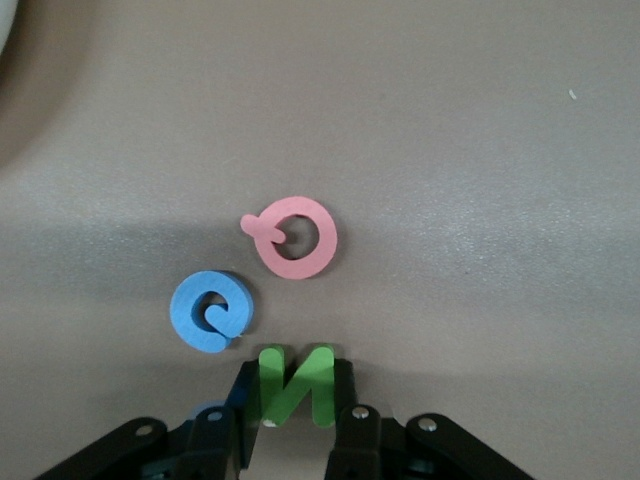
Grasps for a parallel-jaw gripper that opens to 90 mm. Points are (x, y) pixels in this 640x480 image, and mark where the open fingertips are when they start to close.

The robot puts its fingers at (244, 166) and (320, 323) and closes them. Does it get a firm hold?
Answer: Yes

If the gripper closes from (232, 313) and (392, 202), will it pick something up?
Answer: No

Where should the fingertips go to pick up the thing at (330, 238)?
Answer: [[283, 301], [308, 172]]

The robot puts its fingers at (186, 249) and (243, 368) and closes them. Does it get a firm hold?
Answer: Yes

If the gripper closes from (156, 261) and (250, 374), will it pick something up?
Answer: Yes

